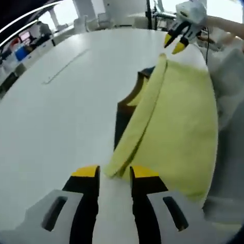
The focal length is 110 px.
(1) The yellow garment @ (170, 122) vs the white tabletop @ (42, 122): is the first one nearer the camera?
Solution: yes
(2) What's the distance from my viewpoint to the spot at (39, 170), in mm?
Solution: about 176 millimeters
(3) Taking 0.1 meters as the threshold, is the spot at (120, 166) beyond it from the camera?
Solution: yes
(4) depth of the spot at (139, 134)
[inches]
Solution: about 7.6 inches
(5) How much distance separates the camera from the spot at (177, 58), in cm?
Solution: about 32.3 centimeters
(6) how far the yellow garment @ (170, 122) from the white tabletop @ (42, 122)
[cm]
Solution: about 31.8 centimeters
